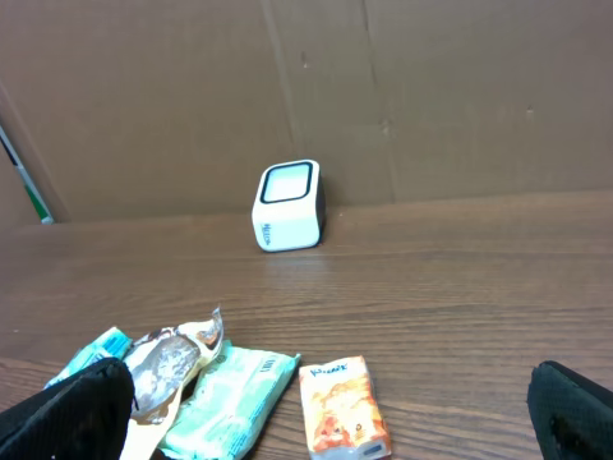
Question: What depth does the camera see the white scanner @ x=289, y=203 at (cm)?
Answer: 55.1 cm

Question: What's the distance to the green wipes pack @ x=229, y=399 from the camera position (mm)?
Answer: 316 mm

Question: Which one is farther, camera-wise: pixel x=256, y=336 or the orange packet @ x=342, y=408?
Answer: pixel x=256, y=336

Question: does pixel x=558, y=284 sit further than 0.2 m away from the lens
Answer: yes

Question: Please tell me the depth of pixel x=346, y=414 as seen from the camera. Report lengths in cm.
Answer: 27.1 cm

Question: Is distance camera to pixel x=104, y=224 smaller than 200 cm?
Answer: yes

